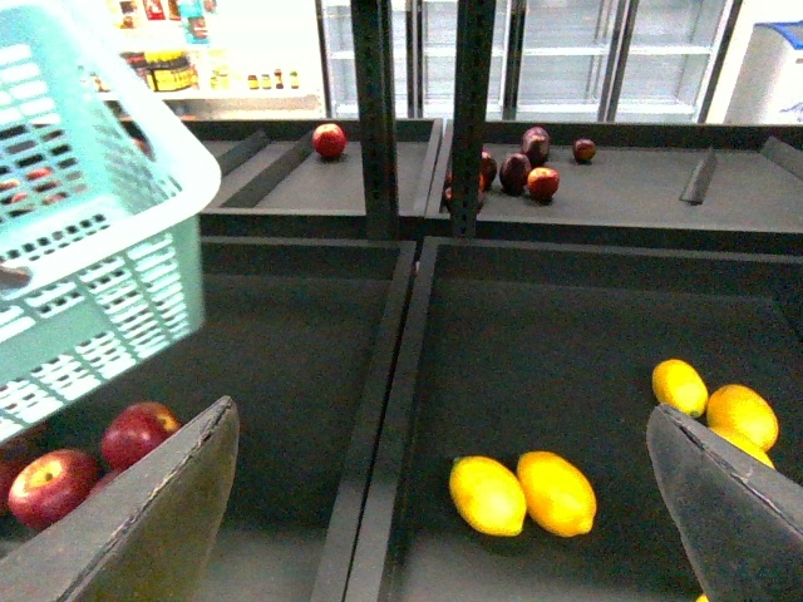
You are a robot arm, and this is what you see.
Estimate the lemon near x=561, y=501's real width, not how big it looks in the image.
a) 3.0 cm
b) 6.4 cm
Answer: b
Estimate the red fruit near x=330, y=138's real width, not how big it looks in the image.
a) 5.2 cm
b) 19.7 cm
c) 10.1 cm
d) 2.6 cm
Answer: c
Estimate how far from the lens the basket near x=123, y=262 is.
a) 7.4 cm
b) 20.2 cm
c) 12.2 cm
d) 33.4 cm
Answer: d
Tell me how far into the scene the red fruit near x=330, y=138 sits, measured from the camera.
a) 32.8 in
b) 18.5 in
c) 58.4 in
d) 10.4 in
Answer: c
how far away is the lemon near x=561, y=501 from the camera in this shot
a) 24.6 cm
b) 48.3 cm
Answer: b
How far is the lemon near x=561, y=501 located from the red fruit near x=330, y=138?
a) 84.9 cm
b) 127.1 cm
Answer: b
